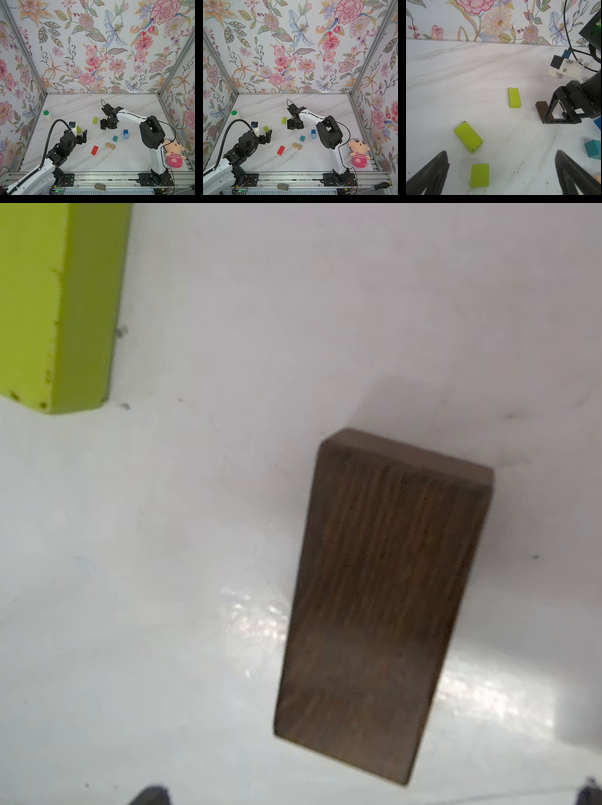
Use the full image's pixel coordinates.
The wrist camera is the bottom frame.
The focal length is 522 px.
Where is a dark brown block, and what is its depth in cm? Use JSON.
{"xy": [383, 603], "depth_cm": 9.1}
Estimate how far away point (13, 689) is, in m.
0.144
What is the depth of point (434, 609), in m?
0.089
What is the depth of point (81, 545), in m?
0.123
